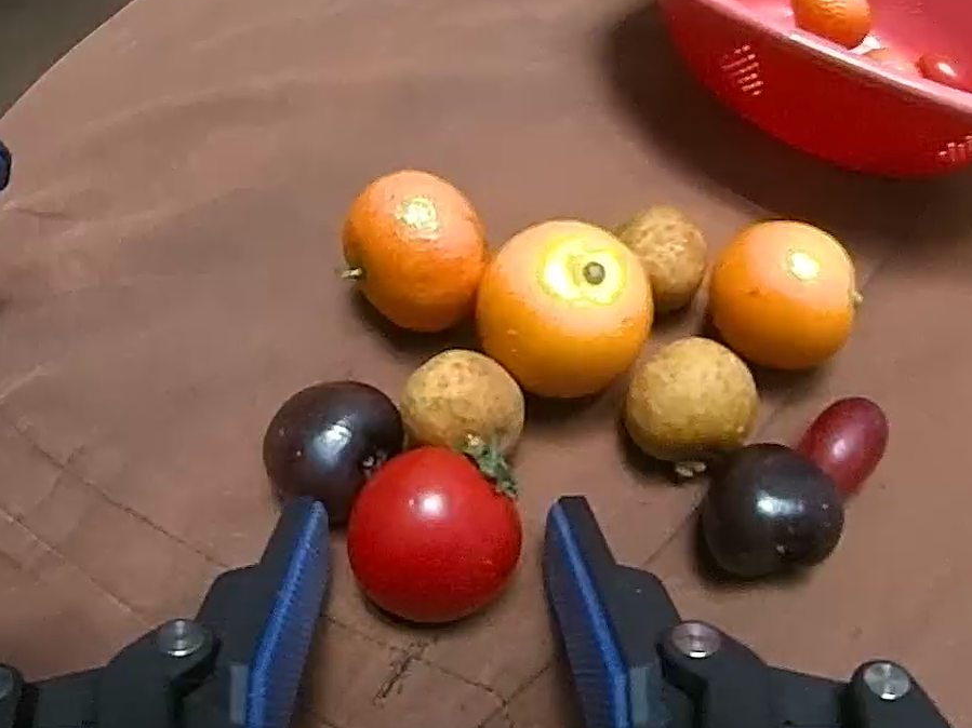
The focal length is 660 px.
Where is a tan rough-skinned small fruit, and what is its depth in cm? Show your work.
Pixel: (465, 403)
Opposite edges: (399, 399), (523, 402)
Size in the image = sqrt((523 - 399)**2 + (402 - 399)**2) = 124 px
Physical size ~ 2.4 cm
Depth = focal length * physical size / size in the image = 660 * 2.4 / 124 = 12.8 cm
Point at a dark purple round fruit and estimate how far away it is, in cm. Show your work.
Pixel: (333, 443)
Opposite edges: (283, 502), (373, 387)
Size in the image = sqrt((373 - 283)**2 + (502 - 387)**2) = 146 px
Physical size ~ 2.9 cm
Depth = focal length * physical size / size in the image = 660 * 2.9 / 146 = 13.1 cm
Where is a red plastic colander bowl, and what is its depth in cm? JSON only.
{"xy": [842, 117], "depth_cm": 16.0}
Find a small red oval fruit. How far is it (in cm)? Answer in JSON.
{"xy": [846, 443], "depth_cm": 12.1}
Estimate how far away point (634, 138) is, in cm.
20.4
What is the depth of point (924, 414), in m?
0.14
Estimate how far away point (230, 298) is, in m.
0.17
